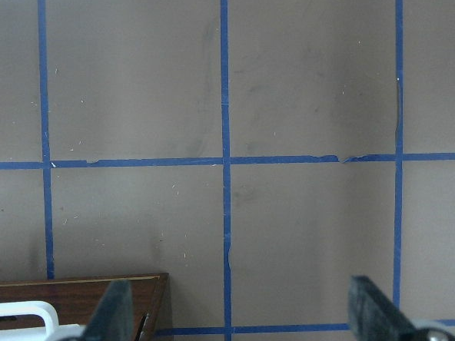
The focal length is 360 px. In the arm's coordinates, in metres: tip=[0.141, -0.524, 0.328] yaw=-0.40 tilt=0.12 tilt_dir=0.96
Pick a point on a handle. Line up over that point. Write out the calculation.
Handle: pixel (42, 309)
Where the gripper would land: (216, 202)
Error right in the image: about -0.173 m
Error up in the image: about -0.082 m
Image right, in the arm's axes = (cos(yaw), sin(yaw)) = (cos(-0.40), sin(-0.40)) = (0.921, -0.389)
Image up, in the arm's axes = (-sin(yaw), cos(yaw)) = (0.389, 0.921)
Move = error right * image right + error up * image up = -0.173 * (0.921, -0.389) + (-0.082) * (0.389, 0.921) = (-0.191, -0.008) m
New position = tip + move = (0.141, -0.524) + (-0.191, -0.008) = (-0.050, -0.532) m
Distance to move = sqrt((-0.191)^2 + (-0.008)^2) = 0.191 m
Already lined up (within 0.02 m)? 0.191 >= 0.02, so no
